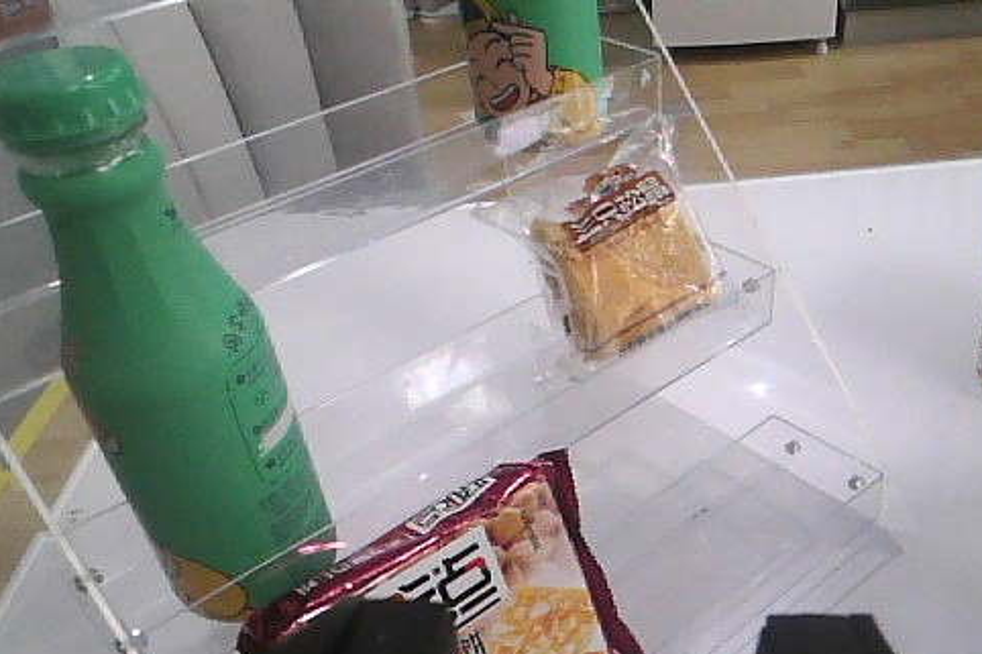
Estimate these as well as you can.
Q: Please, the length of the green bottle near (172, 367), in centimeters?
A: Looks like 19.5 centimetres.
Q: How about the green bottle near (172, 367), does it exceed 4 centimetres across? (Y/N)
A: Y
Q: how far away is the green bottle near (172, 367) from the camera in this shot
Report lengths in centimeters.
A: 32.1 centimetres.
